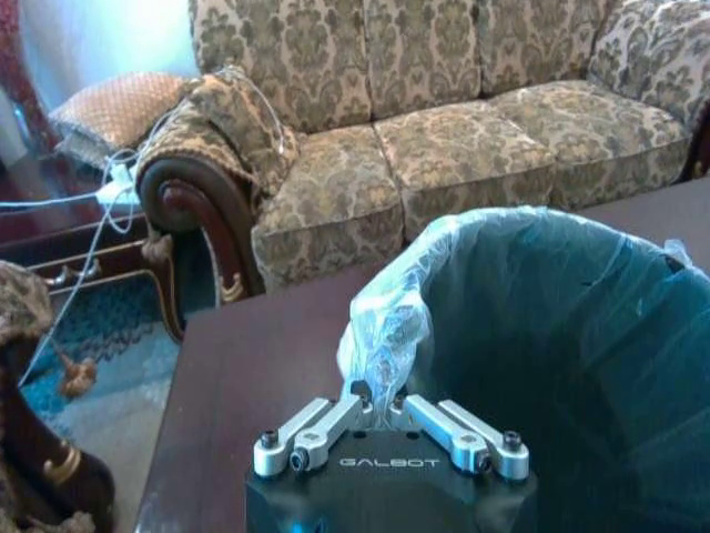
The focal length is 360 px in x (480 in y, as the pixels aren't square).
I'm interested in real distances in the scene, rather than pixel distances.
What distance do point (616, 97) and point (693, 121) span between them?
292 millimetres

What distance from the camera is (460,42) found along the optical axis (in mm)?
1669

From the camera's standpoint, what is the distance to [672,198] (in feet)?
3.015

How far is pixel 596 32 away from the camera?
1707mm

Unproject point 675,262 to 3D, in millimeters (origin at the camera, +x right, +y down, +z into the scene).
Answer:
(187, -3, 213)

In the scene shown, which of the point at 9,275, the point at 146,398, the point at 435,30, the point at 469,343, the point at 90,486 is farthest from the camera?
the point at 435,30

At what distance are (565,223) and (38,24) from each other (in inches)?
91.21

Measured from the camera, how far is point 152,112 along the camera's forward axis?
4.828 ft

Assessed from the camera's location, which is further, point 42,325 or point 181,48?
point 181,48

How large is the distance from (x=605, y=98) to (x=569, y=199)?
0.480 metres

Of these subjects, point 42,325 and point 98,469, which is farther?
point 98,469

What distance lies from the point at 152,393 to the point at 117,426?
138 millimetres

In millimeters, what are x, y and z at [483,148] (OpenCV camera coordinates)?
(452, -335, 1330)

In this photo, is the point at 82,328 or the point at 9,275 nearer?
the point at 9,275

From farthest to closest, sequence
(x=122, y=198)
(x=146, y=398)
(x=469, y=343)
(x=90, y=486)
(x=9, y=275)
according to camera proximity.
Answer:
(x=146, y=398)
(x=122, y=198)
(x=90, y=486)
(x=9, y=275)
(x=469, y=343)

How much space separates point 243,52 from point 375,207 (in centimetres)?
83.2

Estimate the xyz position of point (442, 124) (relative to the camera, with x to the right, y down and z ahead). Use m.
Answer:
(0.345, -0.459, 1.527)

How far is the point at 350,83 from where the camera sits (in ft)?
5.416

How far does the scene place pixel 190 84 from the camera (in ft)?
4.100

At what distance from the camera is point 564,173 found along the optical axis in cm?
128.3

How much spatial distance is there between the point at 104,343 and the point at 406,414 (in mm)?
1888

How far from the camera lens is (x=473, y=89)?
172.8 cm

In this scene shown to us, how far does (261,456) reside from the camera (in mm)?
122
